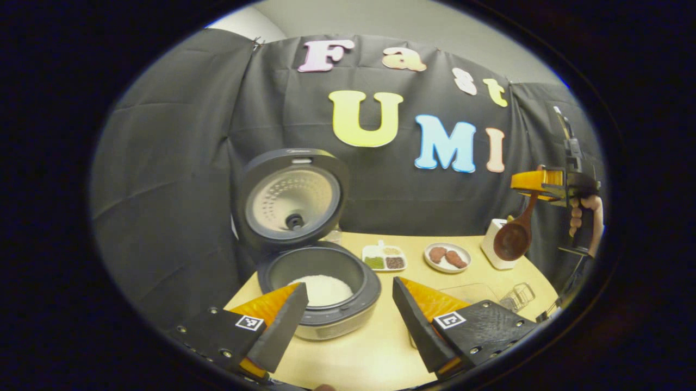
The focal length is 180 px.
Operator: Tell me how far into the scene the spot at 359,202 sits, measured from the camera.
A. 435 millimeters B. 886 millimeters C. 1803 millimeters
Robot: B
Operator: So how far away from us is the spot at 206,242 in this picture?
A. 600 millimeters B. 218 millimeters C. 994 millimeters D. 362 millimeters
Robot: A
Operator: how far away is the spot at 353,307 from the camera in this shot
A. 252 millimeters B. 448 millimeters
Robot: A
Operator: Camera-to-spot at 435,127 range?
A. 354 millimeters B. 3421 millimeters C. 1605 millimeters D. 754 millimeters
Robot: D
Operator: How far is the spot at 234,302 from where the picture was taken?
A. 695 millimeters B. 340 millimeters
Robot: B
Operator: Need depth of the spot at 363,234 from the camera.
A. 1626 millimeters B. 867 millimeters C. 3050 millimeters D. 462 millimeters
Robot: B
